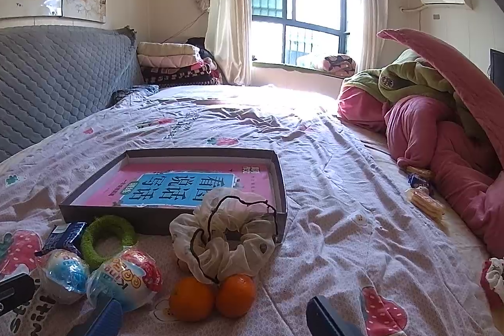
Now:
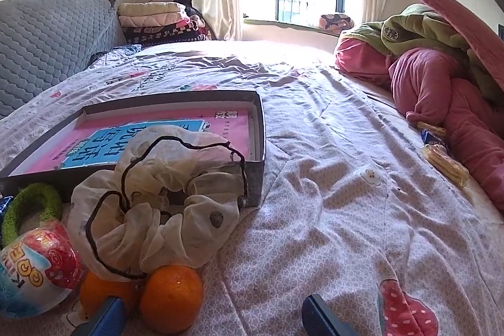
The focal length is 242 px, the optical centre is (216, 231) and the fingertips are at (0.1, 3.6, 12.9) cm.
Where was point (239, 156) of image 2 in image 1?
[273, 210]
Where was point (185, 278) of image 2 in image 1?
[247, 282]
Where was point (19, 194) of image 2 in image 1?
[95, 222]
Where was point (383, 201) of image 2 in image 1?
[368, 237]
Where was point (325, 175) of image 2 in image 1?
[326, 220]
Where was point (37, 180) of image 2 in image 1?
[107, 212]
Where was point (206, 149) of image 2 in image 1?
[253, 204]
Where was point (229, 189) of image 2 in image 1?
[267, 230]
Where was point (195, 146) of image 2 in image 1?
[247, 203]
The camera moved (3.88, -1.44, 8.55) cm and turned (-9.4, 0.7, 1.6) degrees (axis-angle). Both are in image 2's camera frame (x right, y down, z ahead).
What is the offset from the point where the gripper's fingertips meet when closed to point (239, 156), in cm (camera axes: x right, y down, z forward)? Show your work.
In image 1: (273, 210)
Lens distortion: small
Without the rotation = (273, 210) rotated by (9.4, -0.7, -1.6) degrees = (270, 168)
Disparity in x = 270 - 239 = 31 px
Pixels from centre = 270 - 216 = 54 px
Depth = (focal length * move right - pixels from centre * move ahead) / disparity = (242 * 3.88 - 54 * 8.55) / 31 = (938.96 - 461.7) / 31 = 477.26 / 31 = 15.4 cm
Right of the camera ≈ 1.6 cm
Down from the camera ≈ -4.9 cm
Offset = (right, down, depth) - fingertips = (1.6, -4.9, 15.4) - (0.1, 3.6, 12.9) = (1.5, -8.5, 2.5) cm
Between the fingers? no
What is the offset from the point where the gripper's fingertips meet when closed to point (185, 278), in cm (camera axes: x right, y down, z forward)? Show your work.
In image 1: (247, 282)
Lens distortion: small
Without the rotation = (247, 282) rotated by (9.4, -0.7, -1.6) degrees = (244, 241)
Disparity in x = 244 - 185 = 59 px
Pixels from centre = 244 - 216 = 28 px
Depth = (focal length * move right - pixels from centre * move ahead) / disparity = (242 * 3.88 - 28 * 8.55) / 59 = (938.96 - 239.4) / 59 = 699.56 / 59 = 11.9 cm
Right of the camera = (x - centre x) * depth / focal length = (185 - 216) * 11.9 / 242 = -1.5 cm
Down from the camera = (y - centre y) * depth / focal length = (278 - 231) * 11.9 / 242 = 2.3 cm
Offset = (right, down, depth) - fingertips = (-1.5, 2.3, 11.9) - (0.1, 3.6, 12.9) = (-1.6, -1.3, -1.0) cm
Between the fingers? maybe
